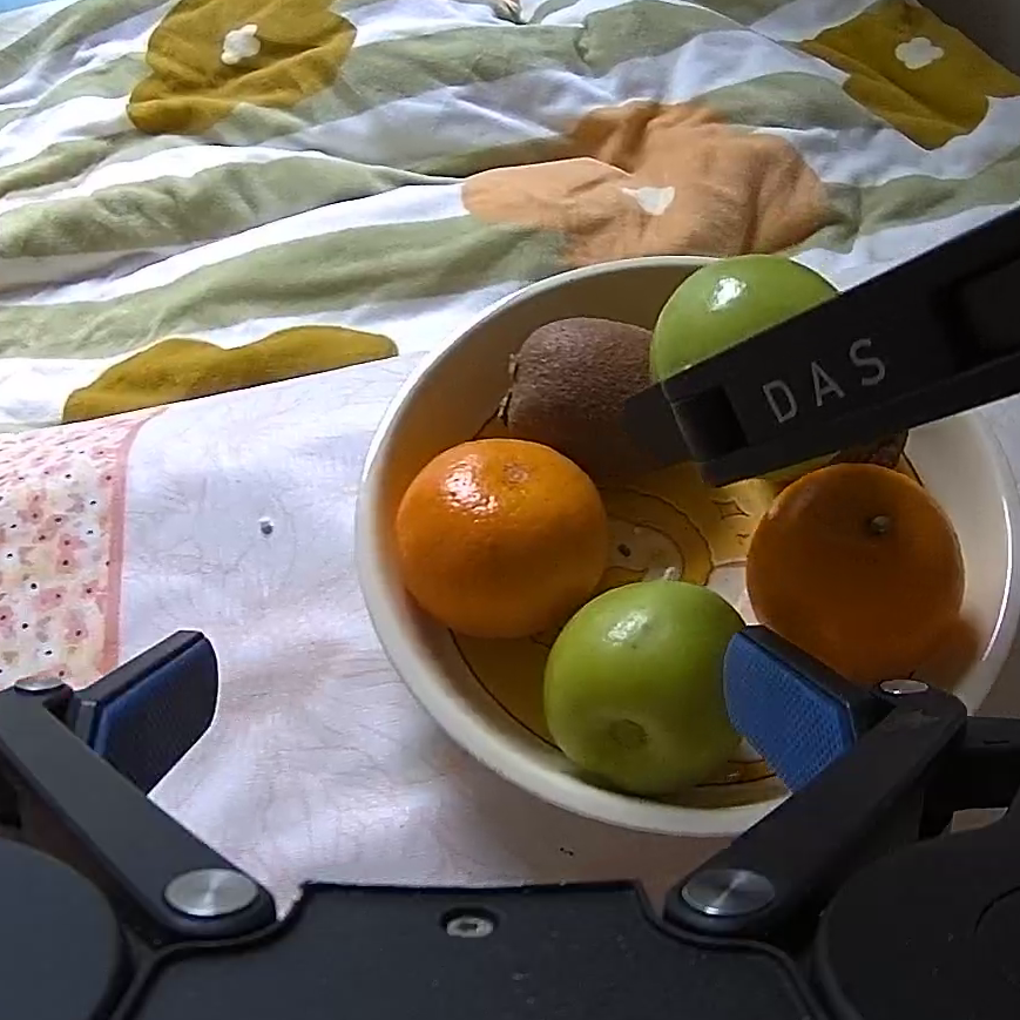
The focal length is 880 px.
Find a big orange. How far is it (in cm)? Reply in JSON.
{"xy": [499, 531], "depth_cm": 22.7}
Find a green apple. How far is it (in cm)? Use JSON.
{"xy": [636, 668], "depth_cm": 19.7}
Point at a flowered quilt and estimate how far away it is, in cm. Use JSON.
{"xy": [95, 208], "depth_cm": 72.0}
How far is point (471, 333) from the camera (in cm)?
29.4
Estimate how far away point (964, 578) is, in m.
0.21
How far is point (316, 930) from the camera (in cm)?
5.6
